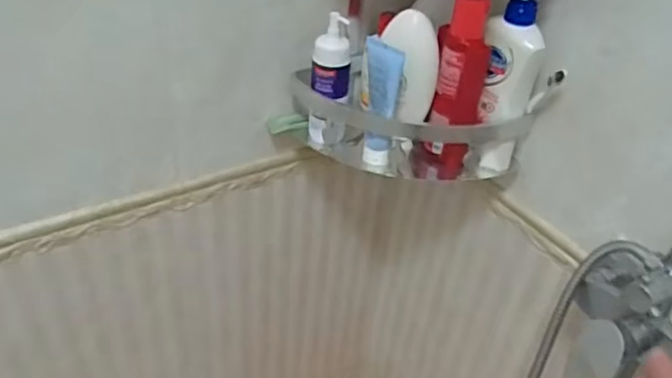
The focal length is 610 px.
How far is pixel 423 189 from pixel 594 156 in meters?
0.33

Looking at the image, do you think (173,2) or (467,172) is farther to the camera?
(467,172)

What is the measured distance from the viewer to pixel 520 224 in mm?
879

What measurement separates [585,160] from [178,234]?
57.3cm

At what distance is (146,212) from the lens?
86.0 centimetres

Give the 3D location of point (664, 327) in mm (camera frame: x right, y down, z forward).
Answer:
(356, 151, 652)

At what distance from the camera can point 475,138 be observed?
76.3cm

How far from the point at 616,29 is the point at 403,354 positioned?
82.1cm

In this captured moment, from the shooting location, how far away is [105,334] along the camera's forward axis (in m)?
0.93

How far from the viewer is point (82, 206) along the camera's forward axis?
79.6 cm

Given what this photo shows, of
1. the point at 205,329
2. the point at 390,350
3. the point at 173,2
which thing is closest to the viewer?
the point at 173,2

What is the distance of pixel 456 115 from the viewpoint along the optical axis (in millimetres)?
757

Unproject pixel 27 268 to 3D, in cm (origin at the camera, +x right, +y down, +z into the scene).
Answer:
(-40.2, 10.4, 78.7)

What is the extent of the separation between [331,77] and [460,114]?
0.550 ft

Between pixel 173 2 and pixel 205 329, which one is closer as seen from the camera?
pixel 173 2

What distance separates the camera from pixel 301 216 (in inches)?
40.23

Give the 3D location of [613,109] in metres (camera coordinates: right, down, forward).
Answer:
(0.311, -0.089, 0.683)

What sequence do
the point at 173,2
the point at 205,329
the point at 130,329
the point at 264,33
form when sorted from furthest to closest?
the point at 205,329 → the point at 130,329 → the point at 264,33 → the point at 173,2

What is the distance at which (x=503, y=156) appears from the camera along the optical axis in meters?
0.78

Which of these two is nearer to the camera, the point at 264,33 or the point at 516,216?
the point at 264,33

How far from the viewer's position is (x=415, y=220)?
1.08 m

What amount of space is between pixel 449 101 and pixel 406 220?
0.40m

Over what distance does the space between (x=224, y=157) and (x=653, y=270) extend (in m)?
0.56
